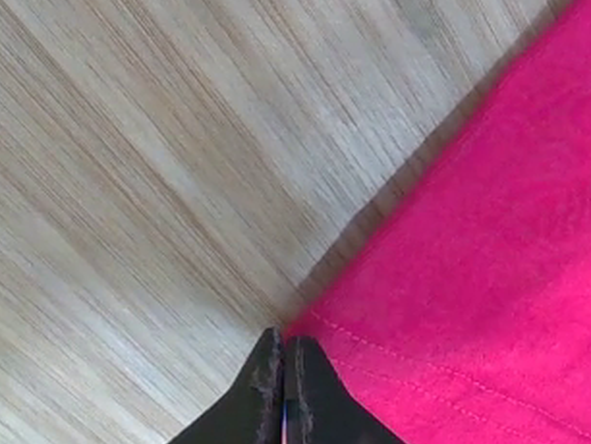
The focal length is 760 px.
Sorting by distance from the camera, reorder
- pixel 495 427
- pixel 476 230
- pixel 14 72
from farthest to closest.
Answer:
pixel 495 427
pixel 476 230
pixel 14 72

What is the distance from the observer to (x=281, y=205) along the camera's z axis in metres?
0.14

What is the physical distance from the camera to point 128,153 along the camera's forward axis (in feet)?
0.44

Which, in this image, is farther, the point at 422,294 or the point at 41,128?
the point at 422,294

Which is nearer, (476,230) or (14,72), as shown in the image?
(14,72)

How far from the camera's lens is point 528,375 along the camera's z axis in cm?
16.7

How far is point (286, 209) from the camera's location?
14.3cm

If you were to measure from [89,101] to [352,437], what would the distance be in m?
0.07

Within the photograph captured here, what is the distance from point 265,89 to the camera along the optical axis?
0.433 ft

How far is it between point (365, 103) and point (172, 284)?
1.98 inches

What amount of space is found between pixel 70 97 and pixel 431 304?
0.263 feet

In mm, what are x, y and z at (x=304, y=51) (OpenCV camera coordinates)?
(1, -29, 130)

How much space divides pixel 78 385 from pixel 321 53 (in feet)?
0.27

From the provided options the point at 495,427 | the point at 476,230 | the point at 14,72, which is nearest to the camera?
the point at 14,72

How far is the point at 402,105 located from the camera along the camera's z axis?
5.39 inches

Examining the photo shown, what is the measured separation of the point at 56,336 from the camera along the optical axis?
0.488 feet

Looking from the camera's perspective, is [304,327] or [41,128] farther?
[304,327]

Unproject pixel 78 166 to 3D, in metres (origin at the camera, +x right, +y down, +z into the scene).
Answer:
(-0.038, -0.010, 0.134)

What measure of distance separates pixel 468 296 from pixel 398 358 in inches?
0.78

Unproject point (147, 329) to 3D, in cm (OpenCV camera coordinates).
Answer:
(-2.9, 2.1, 15.1)

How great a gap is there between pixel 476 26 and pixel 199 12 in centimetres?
4.7

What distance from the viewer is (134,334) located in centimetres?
15.1

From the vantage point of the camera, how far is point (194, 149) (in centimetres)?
13.5
